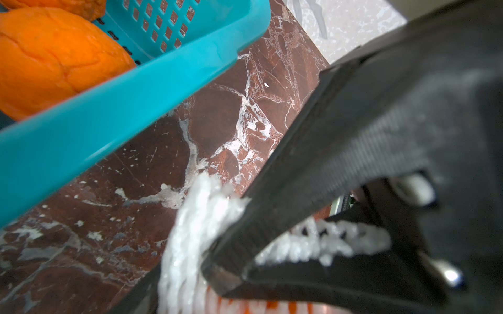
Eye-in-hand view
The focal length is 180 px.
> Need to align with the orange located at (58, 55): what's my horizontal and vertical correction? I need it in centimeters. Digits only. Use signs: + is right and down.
[-9.0, -9.1]
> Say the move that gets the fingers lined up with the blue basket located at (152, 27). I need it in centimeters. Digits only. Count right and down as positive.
[-8.4, -11.2]
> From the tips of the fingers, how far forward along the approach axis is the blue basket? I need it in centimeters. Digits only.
12.1
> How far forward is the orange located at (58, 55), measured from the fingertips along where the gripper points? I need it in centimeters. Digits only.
3.1
